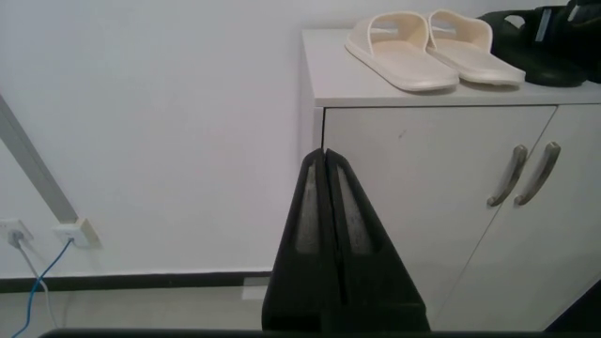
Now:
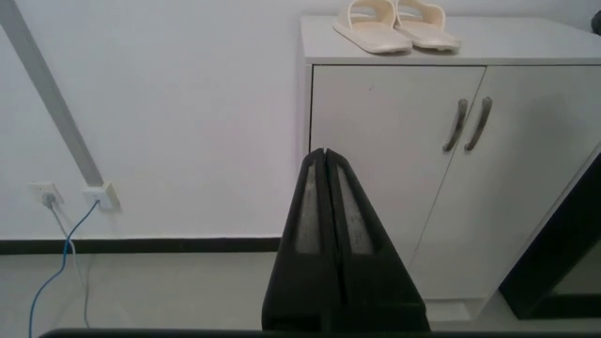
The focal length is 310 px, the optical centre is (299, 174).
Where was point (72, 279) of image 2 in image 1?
[46, 323]
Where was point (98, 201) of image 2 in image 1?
[71, 239]
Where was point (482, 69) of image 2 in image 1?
[551, 110]
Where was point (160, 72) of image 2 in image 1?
[135, 97]
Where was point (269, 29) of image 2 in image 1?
[265, 45]
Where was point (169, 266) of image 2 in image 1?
[157, 305]
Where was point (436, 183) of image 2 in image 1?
[474, 240]
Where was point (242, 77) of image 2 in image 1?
[234, 101]
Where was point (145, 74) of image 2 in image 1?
[117, 99]
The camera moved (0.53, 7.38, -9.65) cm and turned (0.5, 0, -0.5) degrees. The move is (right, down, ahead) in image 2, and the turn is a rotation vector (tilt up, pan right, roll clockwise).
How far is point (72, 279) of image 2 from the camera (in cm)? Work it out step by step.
Match in image 1: (46, 323)
Lens distortion: small
Without the rotation = (46, 323) rotated by (-0.5, 0, 0.5) degrees = (44, 324)
Parallax in y = 324 - 279 = 45 px
Pixels from centre = 324 - 174 = 150 px
Depth = (focal length * move down - pixels from centre * move ahead) / parallax = (310 * 7.38 - 150 * (-9.65)) / 45 = (2287.8 - (-1447.5)) / 45 = 3735.3 / 45 = 83.0 cm
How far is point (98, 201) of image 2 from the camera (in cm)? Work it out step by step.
Match in image 1: (71, 239)
Lens distortion: small
Without the rotation = (71, 239) rotated by (-0.5, 0, 0.5) degrees = (70, 240)
Parallax in y = 240 - 201 = 39 px
Pixels from centre = 240 - 174 = 66 px
Depth = (focal length * move down - pixels from centre * move ahead) / parallax = (310 * 7.38 - 66 * (-9.65)) / 39 = (2287.8 - (-636.9)) / 39 = 2924.7 / 39 = 75.0 cm
